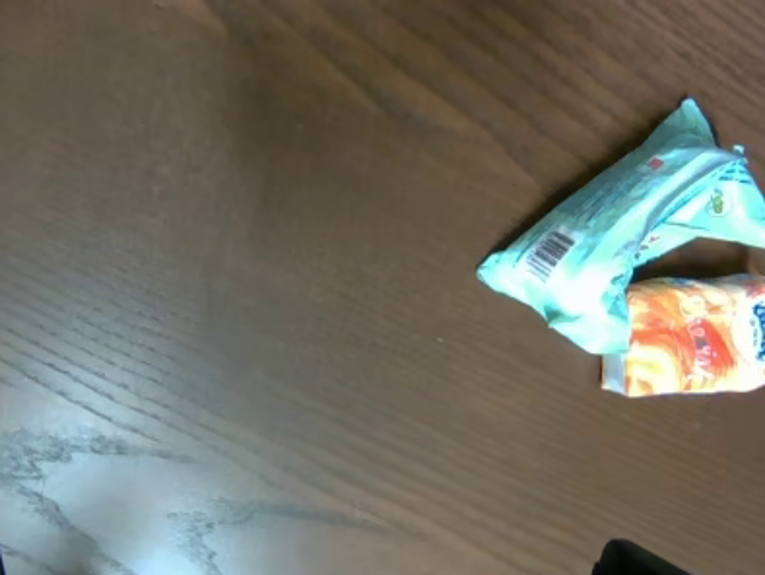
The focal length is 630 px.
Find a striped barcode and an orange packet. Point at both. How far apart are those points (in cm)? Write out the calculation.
Striped barcode: pixel (556, 243), depth ~ 27.8 cm
Orange packet: pixel (703, 329), depth ~ 29.0 cm
Offset across the image ~ 8.3 cm
Depth offset = 29.0 - 27.8 = 1.2 cm
Distance = sqrt(offset across the image**2 + depth offset**2) = sqrt(8.3**2 + 1.2**2) = 8.4 cm
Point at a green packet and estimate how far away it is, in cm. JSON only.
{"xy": [676, 195], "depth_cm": 26.1}
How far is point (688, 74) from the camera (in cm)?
29.8
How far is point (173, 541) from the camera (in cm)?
30.8
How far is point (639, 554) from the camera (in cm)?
8.4
